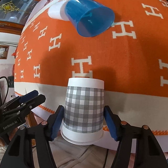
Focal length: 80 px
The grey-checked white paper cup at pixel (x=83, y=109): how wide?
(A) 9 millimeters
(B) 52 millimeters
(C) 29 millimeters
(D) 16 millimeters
(B) 52 millimeters
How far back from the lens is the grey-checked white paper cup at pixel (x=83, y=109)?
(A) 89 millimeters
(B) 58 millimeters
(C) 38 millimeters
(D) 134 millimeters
(A) 89 millimeters
